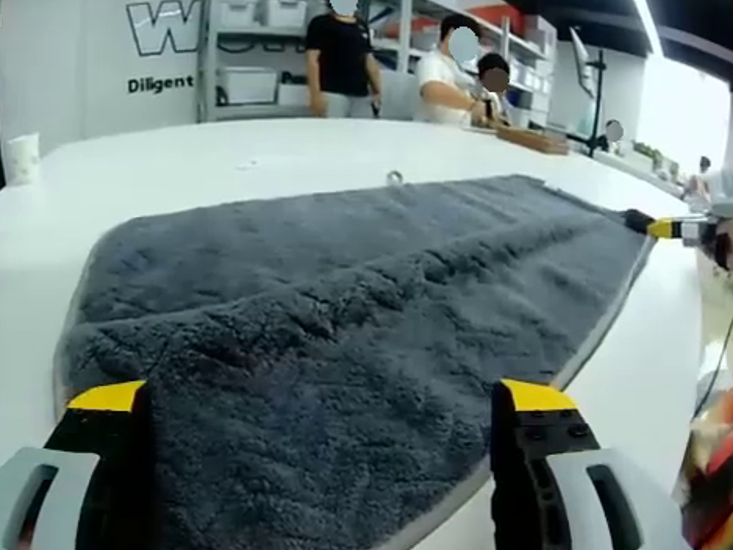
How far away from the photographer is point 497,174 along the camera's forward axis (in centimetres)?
59.0

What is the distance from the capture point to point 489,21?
132.85 inches

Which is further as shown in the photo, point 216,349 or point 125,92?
point 125,92

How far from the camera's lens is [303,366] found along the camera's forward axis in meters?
0.15

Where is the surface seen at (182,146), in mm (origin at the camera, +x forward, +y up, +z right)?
(564, 261, -374)

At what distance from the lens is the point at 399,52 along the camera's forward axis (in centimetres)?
224.7

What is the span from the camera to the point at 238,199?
0.33 metres

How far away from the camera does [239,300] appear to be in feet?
0.56

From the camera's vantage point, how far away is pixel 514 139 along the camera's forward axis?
1.23 meters

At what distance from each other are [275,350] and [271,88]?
96.85 inches

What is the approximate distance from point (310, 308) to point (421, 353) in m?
0.06

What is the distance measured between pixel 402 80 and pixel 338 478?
78.18 inches

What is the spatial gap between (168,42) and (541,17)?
5.18 m

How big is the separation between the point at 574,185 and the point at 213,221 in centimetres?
77.3

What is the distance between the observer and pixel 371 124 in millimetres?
1056

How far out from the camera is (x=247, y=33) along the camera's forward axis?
1.73m

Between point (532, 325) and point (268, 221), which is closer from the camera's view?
point (532, 325)

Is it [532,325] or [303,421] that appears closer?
[303,421]

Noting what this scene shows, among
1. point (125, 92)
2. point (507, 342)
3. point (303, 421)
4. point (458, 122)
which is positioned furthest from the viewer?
point (125, 92)

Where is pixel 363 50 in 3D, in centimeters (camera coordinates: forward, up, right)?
(177.4, 142.4, 2.4)

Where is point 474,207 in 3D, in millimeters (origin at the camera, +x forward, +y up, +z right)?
(387, 80, 134)

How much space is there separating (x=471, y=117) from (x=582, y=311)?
1483 millimetres

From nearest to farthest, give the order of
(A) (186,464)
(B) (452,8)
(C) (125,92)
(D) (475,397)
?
(A) (186,464) < (D) (475,397) < (C) (125,92) < (B) (452,8)
